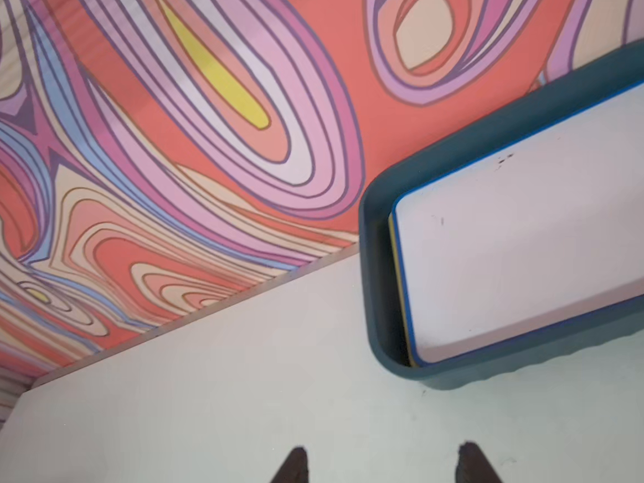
* **more distant: the whiteboard seen at (608, 219) or pixel (34, 78):** Pixel (34, 78)
* **pixel (607, 86) depth:** 33.7 centimeters
* **sensor-to-pixel (33, 279) distance:** 64.3 centimeters
* **viewer distance to the box seen at (373, 288):** 34.3 centimeters
